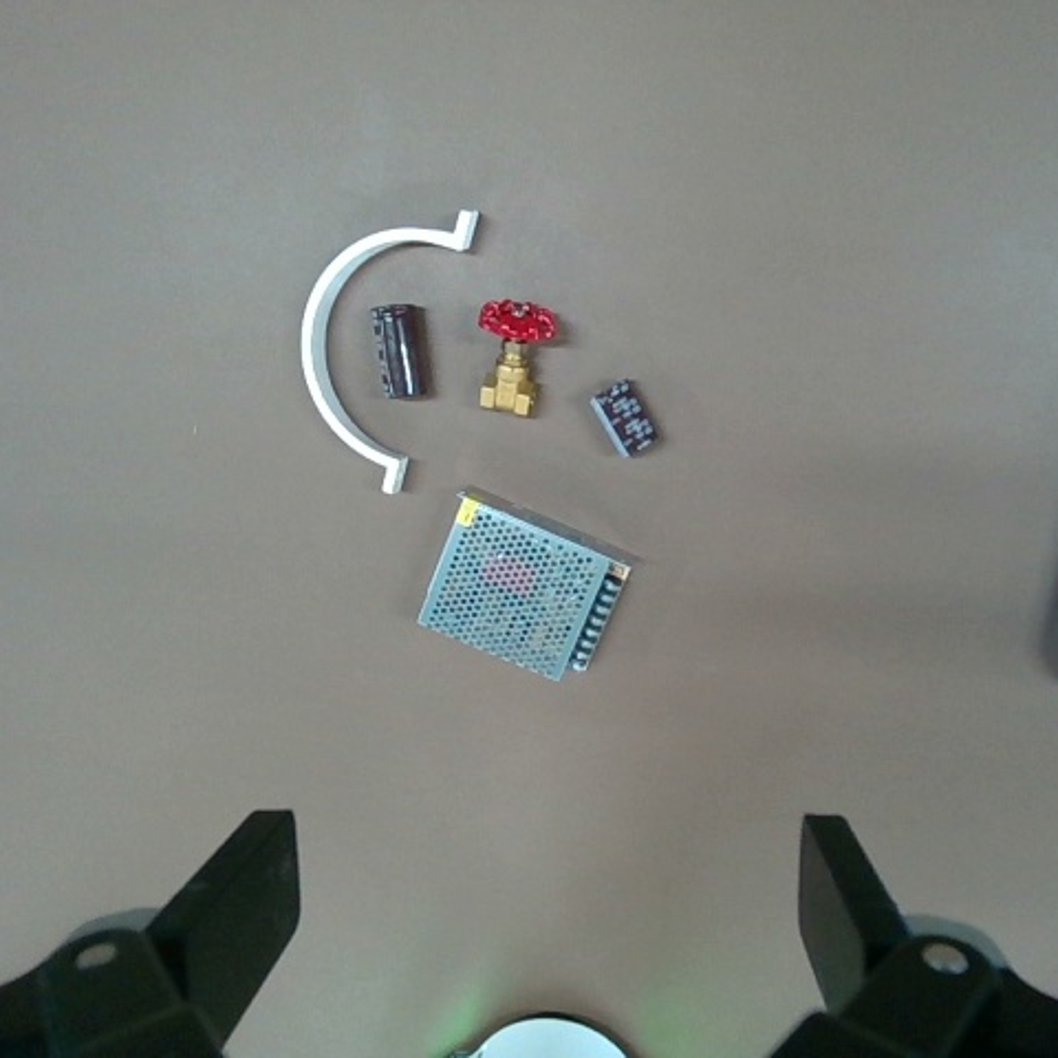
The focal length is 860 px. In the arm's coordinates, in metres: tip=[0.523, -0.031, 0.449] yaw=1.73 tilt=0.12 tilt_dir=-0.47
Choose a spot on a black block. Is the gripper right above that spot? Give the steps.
Black block: pixel (627, 417)
Going straight down, the gripper lands at: (634, 505)
Error right in the picture ≈ -0.002 m
Error up in the picture ≈ 0.064 m
Picture right, in the arm's axes = (cos(yaw), sin(yaw)) = (cos(1.73), sin(1.73)) = (-0.159, 0.987)
Picture up, in the arm's axes = (-sin(yaw), cos(yaw)) = (-0.987, -0.159)
Move = error right × picture right + error up × picture up = -0.002 × (-0.159, 0.987) + 0.064 × (-0.987, -0.159) = (-0.063, -0.012) m
Goal = tip + move = (0.523, -0.031) + (-0.063, -0.012) = (0.460, -0.043) m
Distance to move = √((-0.063)² + (-0.012)²) = 0.064 m
Lined up (within 0.02 m)? 0.064 ≥ 0.02, so no
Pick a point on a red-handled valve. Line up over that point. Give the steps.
Red-handled valve: pixel (516, 355)
Going straight down, the gripper lands at: (634, 505)
Error right in the picture ≈ -0.075 m
Error up in the picture ≈ 0.106 m
Picture right, in the arm's axes = (cos(yaw), sin(yaw)) = (cos(1.73), sin(1.73)) = (-0.159, 0.987)
Picture up, in the arm's axes = (-sin(yaw), cos(yaw)) = (-0.987, -0.159)
Move = error right × picture right + error up × picture up = -0.075 × (-0.159, 0.987) + 0.106 × (-0.987, -0.159) = (-0.093, -0.091) m
Goal = tip + move = (0.523, -0.031) + (-0.093, -0.091) = (0.430, -0.122) m
Distance to move = √((-0.093)² + (-0.091)²) = 0.130 m
Lined up already (within 0.02 m)? 0.130 ≥ 0.02, so no
